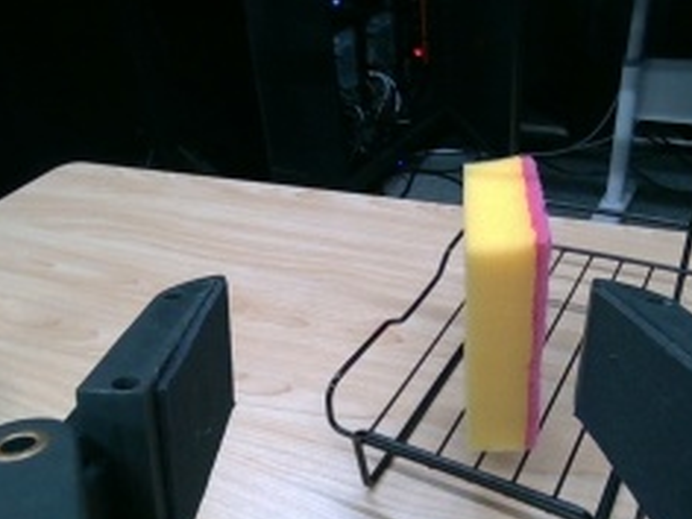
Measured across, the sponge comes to 27 millimeters.
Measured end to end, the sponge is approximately 125 millimeters.
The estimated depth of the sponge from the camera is 241 millimeters.
